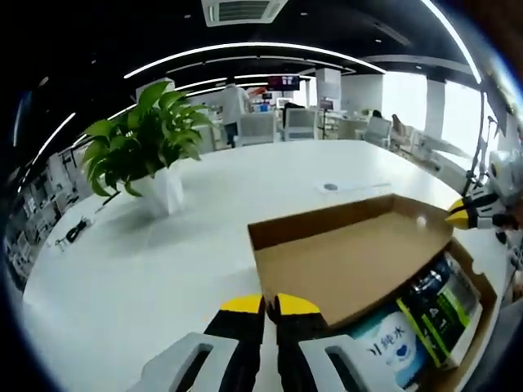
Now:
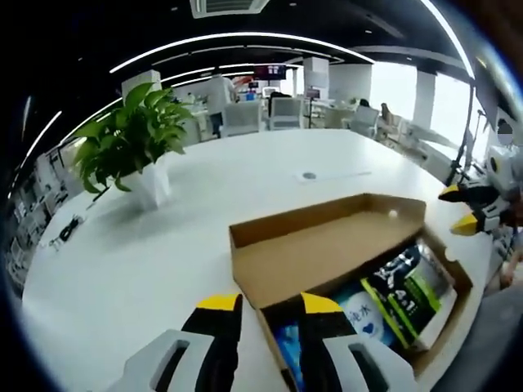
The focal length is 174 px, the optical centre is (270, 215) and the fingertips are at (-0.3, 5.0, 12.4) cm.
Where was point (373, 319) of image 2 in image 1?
[407, 341]
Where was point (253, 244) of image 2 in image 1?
[275, 246]
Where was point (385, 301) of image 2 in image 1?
[419, 321]
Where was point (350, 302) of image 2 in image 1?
[383, 324]
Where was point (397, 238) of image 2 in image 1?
[429, 253]
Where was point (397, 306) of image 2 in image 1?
[431, 325]
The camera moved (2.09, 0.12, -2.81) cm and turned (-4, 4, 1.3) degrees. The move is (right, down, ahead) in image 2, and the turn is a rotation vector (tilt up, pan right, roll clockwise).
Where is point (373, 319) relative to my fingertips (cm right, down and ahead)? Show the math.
In image 1: (407, 341)
Lens distortion: too large to triangulate
Depth ≈ 15.6 cm
Right of the camera ≈ 12.6 cm
Down from the camera ≈ 12.8 cm
From the fingertips = (right, down, depth) - fingertips = (12.6, 12.8, 15.6) - (-0.3, 5.0, 12.4) = (12.9, 7.8, 3.2) cm
Between the fingers? no
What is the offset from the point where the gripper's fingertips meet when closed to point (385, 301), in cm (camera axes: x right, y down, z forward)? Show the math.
In image 1: (419, 321)
Lens distortion: too large to triangulate
Depth ≈ 15.6 cm
Right of the camera ≈ 13.8 cm
Down from the camera ≈ 10.4 cm
From the fingertips = (right, down, depth) - fingertips = (13.8, 10.4, 15.6) - (-0.3, 5.0, 12.4) = (14.1, 5.4, 3.2) cm
Between the fingers? no
